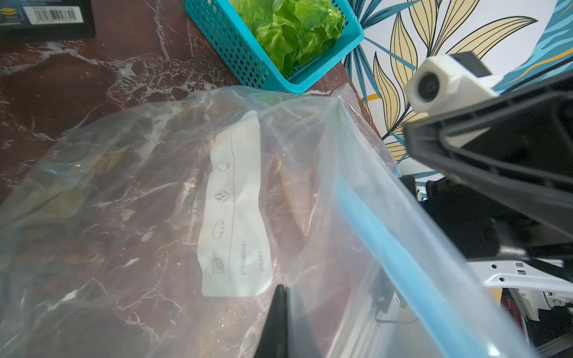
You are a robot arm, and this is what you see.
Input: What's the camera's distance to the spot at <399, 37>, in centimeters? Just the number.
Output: 52.1
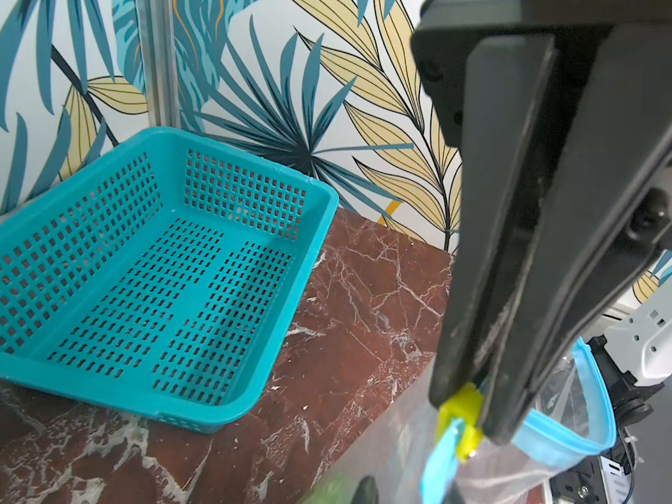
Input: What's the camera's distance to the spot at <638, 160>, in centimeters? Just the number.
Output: 6.2
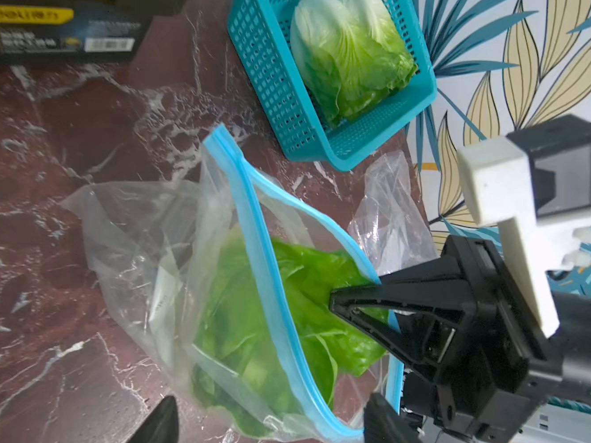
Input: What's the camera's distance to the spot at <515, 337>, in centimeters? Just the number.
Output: 15.2
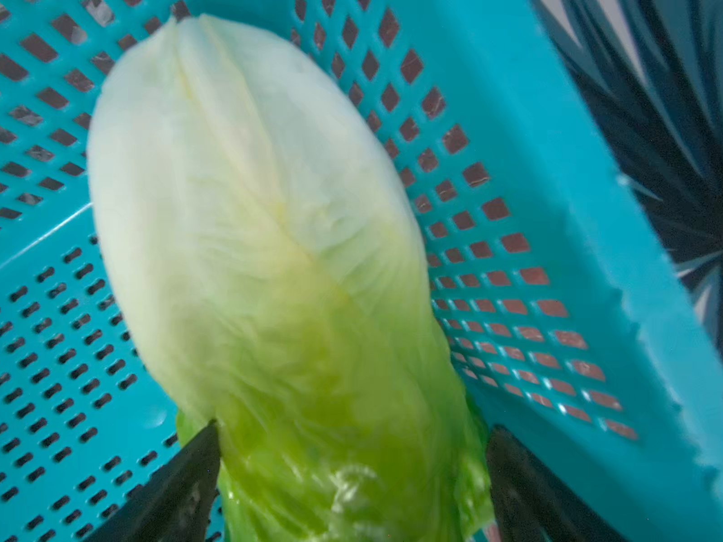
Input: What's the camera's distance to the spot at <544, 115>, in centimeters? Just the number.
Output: 6.7
